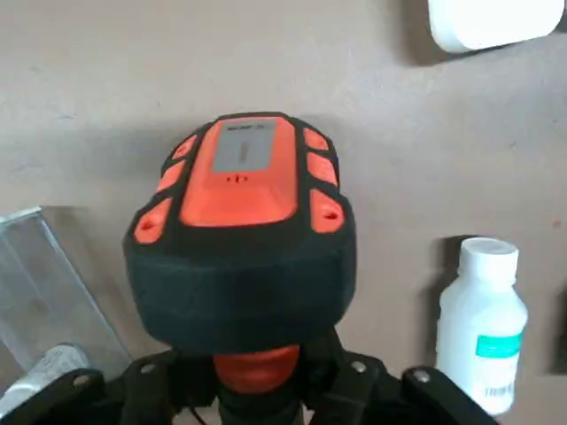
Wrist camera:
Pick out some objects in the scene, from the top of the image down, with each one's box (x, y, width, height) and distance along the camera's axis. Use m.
1. white plastic container: [429, 0, 136, 53]; 0.154 m
2. clear plastic container: [0, 207, 130, 183]; 0.227 m
3. white plastic bottle: [437, 237, 91, 178]; 0.188 m
4. white plastic container: [0, 344, 89, 75]; 0.223 m

